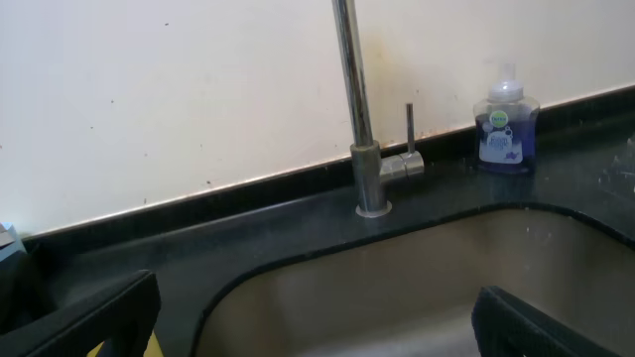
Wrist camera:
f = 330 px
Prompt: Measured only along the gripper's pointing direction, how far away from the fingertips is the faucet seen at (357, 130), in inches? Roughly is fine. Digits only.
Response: 13

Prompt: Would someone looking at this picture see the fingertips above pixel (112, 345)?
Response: yes

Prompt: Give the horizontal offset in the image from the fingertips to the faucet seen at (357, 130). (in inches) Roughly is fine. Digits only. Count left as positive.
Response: -2

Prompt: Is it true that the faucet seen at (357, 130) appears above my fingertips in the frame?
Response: yes

